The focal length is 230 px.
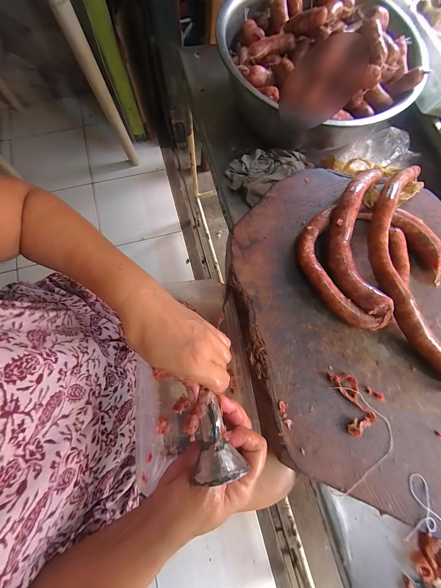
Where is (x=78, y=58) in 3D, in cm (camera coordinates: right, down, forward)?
(-50.0, -83.5, 76.9)

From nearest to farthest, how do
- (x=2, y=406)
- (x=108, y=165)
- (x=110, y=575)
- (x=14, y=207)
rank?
(x=2, y=406)
(x=110, y=575)
(x=14, y=207)
(x=108, y=165)

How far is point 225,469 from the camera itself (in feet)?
0.656

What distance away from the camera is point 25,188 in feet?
0.893

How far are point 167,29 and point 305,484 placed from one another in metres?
1.894

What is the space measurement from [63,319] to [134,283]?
0.111 metres

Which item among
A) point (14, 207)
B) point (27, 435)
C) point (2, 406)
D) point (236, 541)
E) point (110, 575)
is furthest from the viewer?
point (236, 541)

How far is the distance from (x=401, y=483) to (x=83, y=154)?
5.526ft

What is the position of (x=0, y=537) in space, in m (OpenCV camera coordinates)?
(-0.147, 0.162, 0.159)

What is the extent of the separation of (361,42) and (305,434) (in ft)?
1.912

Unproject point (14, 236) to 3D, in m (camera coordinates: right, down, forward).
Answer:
(-0.223, -0.064, 0.245)

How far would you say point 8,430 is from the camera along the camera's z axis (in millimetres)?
168

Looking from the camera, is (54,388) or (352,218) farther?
(352,218)

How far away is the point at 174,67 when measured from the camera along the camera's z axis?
3.045 feet

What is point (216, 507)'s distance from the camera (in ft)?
0.671

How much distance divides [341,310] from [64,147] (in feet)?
5.390

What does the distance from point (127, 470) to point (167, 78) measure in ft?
4.466

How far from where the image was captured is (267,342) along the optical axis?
0.287 m

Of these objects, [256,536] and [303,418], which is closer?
[303,418]

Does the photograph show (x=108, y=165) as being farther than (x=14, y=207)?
Yes

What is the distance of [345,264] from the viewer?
0.947 feet

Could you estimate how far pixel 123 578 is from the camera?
20.4cm

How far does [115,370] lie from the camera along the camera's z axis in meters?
0.309
